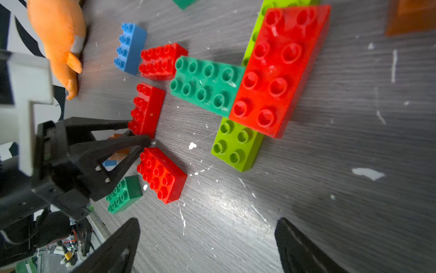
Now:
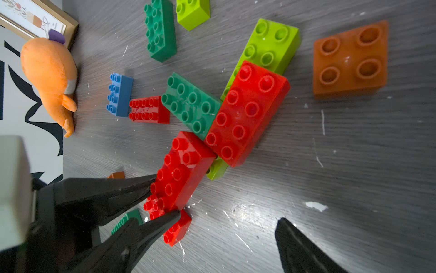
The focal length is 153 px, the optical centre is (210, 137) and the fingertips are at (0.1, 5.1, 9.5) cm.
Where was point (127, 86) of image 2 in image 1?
[140, 38]
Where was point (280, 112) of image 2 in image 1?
[331, 57]
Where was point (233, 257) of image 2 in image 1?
[244, 232]
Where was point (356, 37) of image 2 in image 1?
out of view
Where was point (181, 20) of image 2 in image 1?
out of view
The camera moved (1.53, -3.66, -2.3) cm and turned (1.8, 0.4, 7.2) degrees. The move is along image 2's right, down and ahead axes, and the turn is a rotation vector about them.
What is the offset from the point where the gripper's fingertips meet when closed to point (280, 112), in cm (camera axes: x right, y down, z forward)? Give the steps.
In image 1: (331, 57)
Lens distortion: small
Without the rotation = (331, 57) rotated by (-1.8, -0.4, -7.2) degrees = (317, 49)
Parallax in y = 49 - 112 = -63 px
Pixels from centre = 49 - 137 = -88 px
Depth = (focal length * move down - pixels from centre * move ahead) / parallax = (153 * (-3.66) - (-88) * (-2.3)) / (-63) = (-559.98 - 202.4) / (-63) = -762.38 / (-63) = 12.1 cm
Right of the camera ≈ 5.6 cm
Down from the camera ≈ -1.8 cm
From the fingertips = (right, down, depth) - fingertips = (5.6, -1.8, 12.1) - (0.1, 5.1, 9.5) = (5.5, -6.9, 2.6) cm
Is that point where the fingertips would close? no
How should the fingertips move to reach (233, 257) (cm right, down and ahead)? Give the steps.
In image 1: (244, 232)
Lens distortion: small, but non-square pixels can throw off triangulation
Estimated depth ≈ 15.3 cm
Right of the camera ≈ 2.3 cm
Down from the camera ≈ 11.2 cm
From the fingertips = (right, down, depth) - fingertips = (2.3, 11.2, 15.3) - (0.1, 5.1, 9.5) = (2.2, 6.1, 5.8) cm
Is that point where the fingertips would close? no
